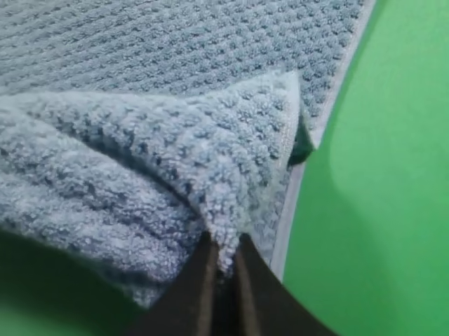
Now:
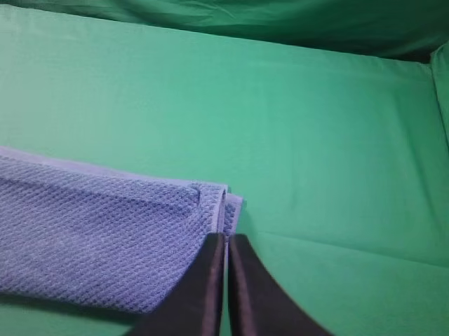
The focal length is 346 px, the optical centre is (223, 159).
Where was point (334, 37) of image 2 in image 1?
out of view
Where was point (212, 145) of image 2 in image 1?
out of view
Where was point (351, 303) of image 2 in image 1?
out of view
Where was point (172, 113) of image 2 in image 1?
out of view
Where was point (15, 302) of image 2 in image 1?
out of view
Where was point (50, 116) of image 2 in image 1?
out of view
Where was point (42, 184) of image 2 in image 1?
out of view
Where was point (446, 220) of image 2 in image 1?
out of view
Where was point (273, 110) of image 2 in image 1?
out of view
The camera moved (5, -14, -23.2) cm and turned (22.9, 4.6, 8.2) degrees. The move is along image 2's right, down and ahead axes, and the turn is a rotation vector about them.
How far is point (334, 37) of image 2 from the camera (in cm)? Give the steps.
Match in image 1: out of view, so can't triangulate
Depth ≈ 63.9 cm
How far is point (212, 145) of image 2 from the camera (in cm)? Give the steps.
Match in image 1: out of view, so can't triangulate
Depth ≈ 54.8 cm
